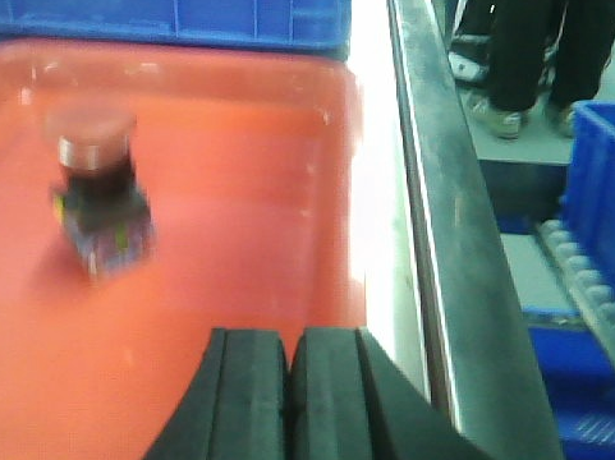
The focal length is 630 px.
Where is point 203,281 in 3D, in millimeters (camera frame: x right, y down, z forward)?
(-47, 24, 287)

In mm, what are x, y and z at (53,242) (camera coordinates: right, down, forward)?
(-124, 6, 306)

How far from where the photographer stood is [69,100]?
425mm

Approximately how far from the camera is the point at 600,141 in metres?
0.75

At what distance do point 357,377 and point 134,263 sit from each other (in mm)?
213

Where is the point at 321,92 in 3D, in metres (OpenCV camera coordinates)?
(0.009, -0.092, 0.418)

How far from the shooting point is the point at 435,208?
313mm

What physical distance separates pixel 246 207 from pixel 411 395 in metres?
0.25

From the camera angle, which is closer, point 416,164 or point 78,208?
point 78,208

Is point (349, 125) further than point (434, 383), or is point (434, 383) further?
point (349, 125)

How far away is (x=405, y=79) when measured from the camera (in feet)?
1.42

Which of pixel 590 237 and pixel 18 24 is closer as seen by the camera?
pixel 18 24

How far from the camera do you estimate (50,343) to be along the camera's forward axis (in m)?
0.26

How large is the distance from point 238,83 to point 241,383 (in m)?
0.35

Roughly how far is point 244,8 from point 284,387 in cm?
44.7

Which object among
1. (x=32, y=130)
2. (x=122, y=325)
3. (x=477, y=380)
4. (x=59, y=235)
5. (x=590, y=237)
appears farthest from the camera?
(x=590, y=237)

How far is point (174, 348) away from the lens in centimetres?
25.6

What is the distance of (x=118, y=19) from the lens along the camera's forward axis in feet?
1.67

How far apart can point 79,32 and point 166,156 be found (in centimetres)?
21.0

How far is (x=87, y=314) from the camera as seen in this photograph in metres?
0.27

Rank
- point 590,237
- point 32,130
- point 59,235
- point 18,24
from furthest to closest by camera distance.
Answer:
point 590,237, point 18,24, point 32,130, point 59,235

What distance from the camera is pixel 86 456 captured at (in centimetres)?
21.8

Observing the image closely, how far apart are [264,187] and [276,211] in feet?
0.08
